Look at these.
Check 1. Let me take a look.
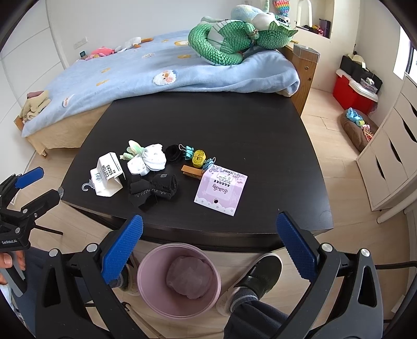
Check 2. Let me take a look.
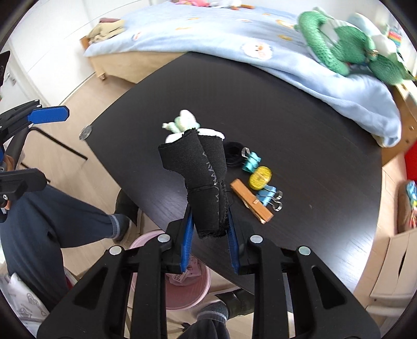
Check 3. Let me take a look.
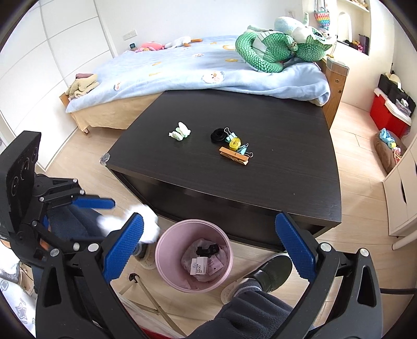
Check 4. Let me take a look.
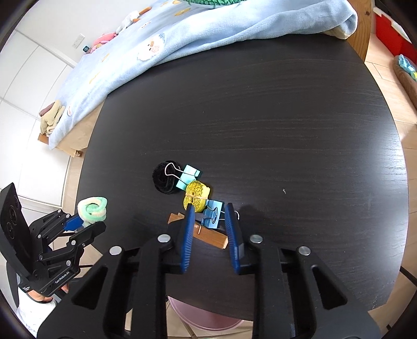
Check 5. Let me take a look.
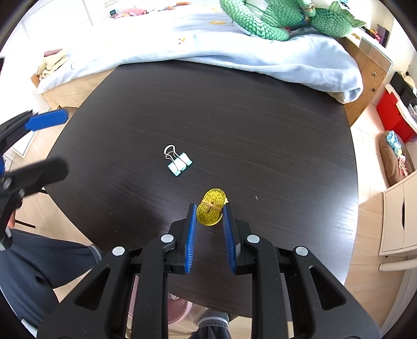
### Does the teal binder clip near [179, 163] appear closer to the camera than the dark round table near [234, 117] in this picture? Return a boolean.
True

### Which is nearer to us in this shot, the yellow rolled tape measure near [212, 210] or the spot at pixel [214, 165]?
The yellow rolled tape measure near [212, 210], it seems.

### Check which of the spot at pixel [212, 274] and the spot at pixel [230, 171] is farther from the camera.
The spot at pixel [230, 171].

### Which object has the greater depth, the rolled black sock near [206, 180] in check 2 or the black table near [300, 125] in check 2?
Probably the black table.

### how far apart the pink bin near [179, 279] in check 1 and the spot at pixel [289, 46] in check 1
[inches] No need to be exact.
About 36 inches, straight-line.

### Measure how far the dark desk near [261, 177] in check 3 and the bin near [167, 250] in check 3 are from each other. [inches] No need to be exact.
Approximately 14 inches.

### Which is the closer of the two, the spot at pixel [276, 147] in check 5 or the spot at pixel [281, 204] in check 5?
The spot at pixel [281, 204] in check 5, by the look of it.

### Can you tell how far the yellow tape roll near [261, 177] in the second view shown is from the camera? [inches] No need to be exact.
That's 7 inches.

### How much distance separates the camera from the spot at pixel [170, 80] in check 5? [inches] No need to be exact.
The depth is 11 inches.

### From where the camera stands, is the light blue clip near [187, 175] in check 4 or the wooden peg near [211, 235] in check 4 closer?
The wooden peg is nearer.

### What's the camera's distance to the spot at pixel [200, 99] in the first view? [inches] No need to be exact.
Approximately 16 inches.

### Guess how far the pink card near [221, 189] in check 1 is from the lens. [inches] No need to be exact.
About 9 inches from the camera.

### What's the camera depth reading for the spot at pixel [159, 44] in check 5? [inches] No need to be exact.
About 12 inches.

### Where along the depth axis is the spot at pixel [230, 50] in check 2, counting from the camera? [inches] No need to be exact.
Depth: 13 inches.

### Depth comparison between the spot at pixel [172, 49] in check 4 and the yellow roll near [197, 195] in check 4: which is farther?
the spot at pixel [172, 49] in check 4

